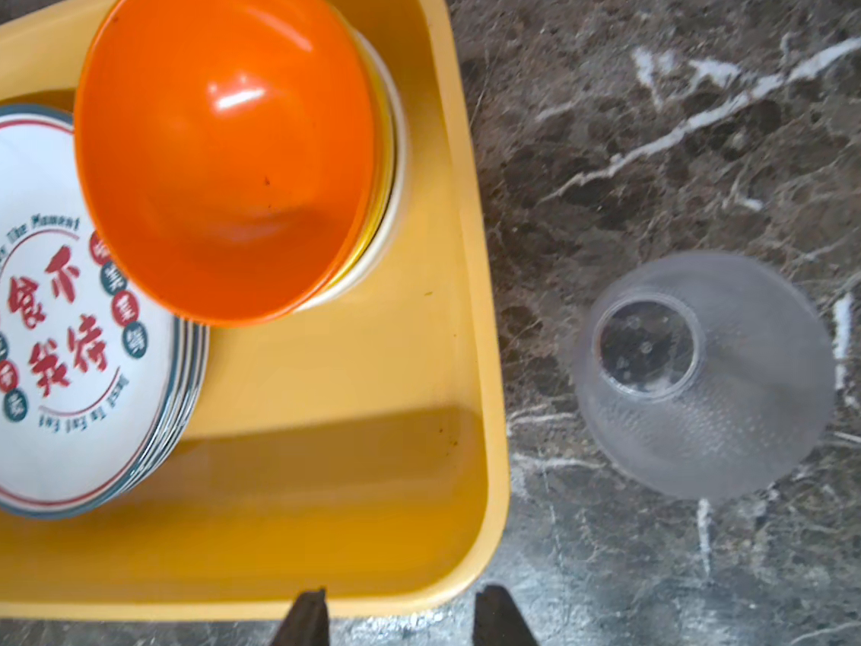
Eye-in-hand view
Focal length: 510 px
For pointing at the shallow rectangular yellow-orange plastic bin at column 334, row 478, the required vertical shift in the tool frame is down.
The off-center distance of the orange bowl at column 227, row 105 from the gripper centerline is 6.4 cm to the left.
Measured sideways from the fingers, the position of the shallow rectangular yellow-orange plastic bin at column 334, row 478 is 3.4 cm to the left.
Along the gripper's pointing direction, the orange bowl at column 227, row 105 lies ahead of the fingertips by 14.8 cm.
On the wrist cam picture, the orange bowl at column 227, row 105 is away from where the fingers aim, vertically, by 7.0 cm up.
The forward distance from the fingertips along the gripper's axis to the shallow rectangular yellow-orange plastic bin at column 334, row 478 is 14.9 cm.
